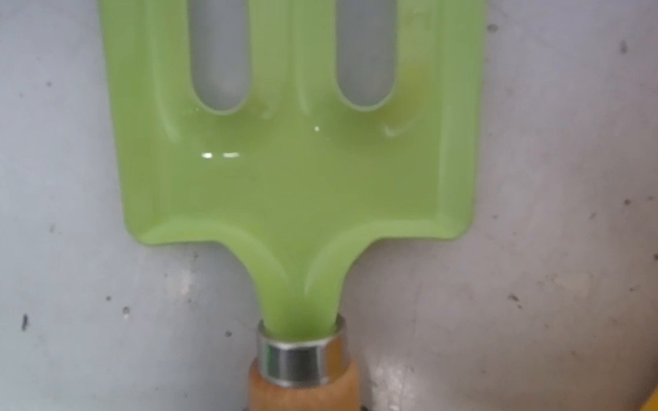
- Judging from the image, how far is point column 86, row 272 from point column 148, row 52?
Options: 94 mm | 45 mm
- 45 mm
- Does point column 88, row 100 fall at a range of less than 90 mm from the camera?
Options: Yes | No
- Yes
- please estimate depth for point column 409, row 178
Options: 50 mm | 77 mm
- 77 mm
